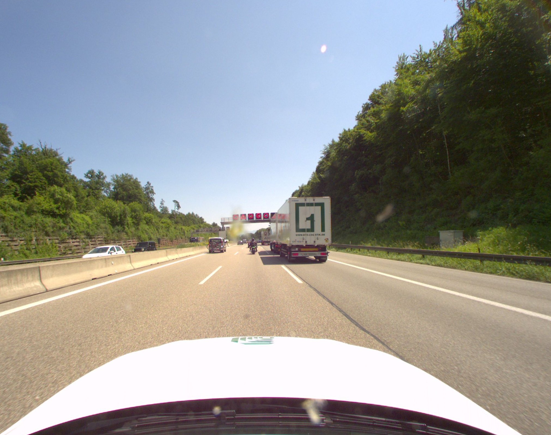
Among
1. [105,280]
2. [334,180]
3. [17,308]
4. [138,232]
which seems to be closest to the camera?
[17,308]

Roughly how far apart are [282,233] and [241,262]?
449 centimetres

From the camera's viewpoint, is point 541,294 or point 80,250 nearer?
point 541,294

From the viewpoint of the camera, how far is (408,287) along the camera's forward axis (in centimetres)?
807

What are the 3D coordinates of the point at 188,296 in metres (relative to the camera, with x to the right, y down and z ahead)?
(-2.31, 2.06, 6.65)

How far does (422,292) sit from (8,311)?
10.0 meters

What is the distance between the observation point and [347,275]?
1057 cm

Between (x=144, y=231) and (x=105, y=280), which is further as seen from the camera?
(x=144, y=231)

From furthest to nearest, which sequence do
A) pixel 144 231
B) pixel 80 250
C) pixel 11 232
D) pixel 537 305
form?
pixel 144 231 → pixel 80 250 → pixel 11 232 → pixel 537 305

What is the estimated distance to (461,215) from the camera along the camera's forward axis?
76.6 feet

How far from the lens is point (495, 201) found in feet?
67.8

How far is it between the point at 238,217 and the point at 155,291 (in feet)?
193

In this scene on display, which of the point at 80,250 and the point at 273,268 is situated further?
the point at 80,250

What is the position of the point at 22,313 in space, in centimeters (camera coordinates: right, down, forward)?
(-544, 202, 501)

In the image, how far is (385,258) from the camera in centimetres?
1894

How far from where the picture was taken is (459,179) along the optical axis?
1027 inches

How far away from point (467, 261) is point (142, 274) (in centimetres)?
1473

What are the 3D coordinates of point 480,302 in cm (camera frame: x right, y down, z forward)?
(451, 189, 631)

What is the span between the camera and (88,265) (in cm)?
976

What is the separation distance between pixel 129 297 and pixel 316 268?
8.71 meters

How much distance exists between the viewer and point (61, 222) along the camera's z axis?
127 feet

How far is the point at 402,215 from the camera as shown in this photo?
33.9 metres

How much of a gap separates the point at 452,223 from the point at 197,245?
83.2 feet
